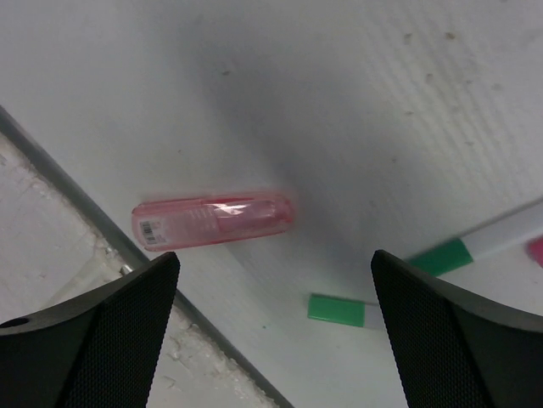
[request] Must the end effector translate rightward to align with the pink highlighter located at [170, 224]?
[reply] no
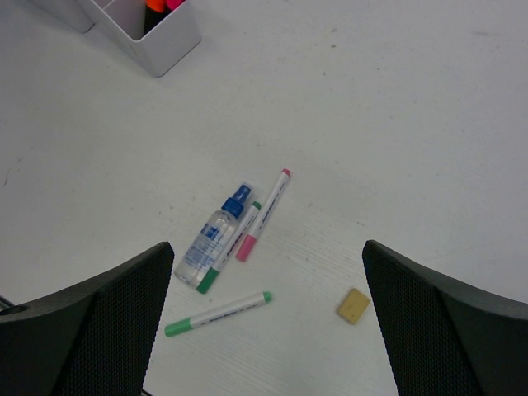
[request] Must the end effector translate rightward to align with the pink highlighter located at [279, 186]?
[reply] yes
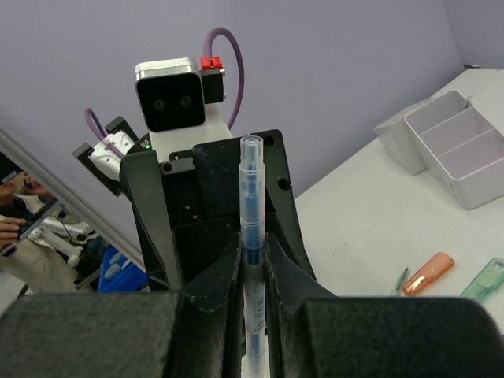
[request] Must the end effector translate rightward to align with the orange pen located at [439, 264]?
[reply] yes
